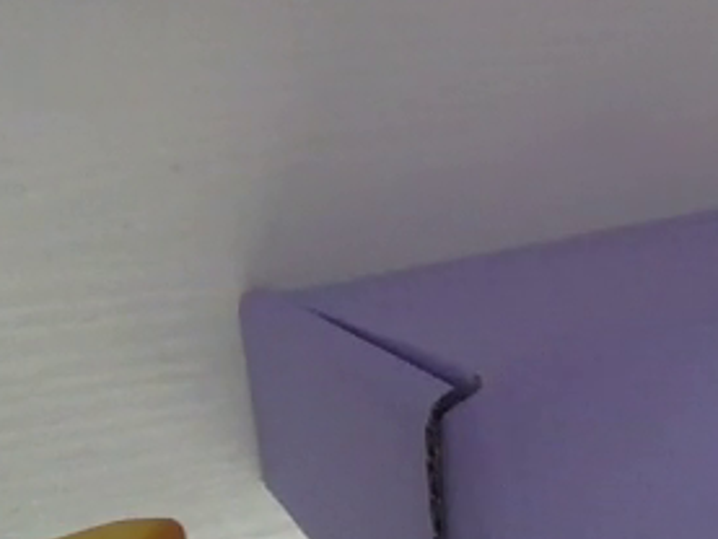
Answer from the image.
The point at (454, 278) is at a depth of 19.5 cm.
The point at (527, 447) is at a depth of 10.9 cm.
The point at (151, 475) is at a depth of 20.8 cm.
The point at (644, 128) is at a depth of 23.9 cm.
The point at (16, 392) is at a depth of 19.8 cm.
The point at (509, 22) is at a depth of 22.3 cm.
